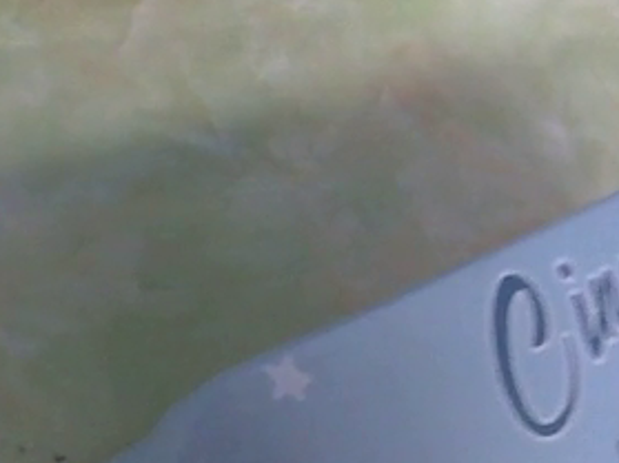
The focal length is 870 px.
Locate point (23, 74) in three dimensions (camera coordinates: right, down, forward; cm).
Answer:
(-6.3, -3.5, 19.0)

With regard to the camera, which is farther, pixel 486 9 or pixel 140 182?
pixel 486 9

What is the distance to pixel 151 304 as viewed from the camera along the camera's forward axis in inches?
7.23

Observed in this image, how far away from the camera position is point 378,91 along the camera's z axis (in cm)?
23.5

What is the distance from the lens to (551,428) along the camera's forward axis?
0.117 m

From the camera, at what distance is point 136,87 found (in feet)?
0.664

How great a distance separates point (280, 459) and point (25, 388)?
8.5 cm

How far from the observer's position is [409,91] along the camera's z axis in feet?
0.790

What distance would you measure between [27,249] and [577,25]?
18.9 cm

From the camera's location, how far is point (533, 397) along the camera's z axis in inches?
4.63

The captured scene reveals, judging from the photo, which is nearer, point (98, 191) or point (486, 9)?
point (98, 191)

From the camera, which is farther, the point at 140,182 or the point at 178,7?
the point at 178,7

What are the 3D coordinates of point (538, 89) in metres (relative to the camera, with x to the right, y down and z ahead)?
(0.065, -0.041, 0.264)

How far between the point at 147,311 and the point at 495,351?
88 mm

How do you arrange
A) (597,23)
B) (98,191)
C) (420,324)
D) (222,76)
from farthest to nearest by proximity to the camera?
(597,23) > (222,76) > (98,191) > (420,324)

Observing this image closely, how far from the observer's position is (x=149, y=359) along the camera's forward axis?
7.04 inches

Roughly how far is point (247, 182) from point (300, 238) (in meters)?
0.018

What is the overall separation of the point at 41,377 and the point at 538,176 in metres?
0.150

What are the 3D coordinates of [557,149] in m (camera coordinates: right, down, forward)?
(0.070, -0.023, 0.259)

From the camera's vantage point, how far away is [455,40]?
256 millimetres

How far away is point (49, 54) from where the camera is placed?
195mm

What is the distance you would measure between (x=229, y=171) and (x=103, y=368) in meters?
0.057

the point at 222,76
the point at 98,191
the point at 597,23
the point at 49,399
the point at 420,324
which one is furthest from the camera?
the point at 597,23
